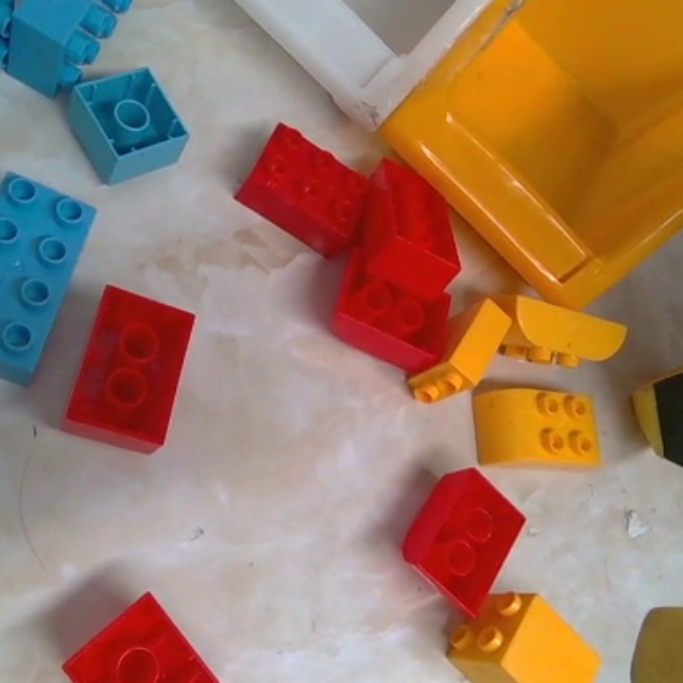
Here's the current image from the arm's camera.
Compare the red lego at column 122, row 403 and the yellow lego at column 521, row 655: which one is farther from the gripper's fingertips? the yellow lego
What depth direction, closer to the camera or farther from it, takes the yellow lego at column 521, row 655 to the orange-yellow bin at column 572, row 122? farther
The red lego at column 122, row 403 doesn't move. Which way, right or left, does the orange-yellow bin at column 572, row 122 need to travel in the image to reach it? left
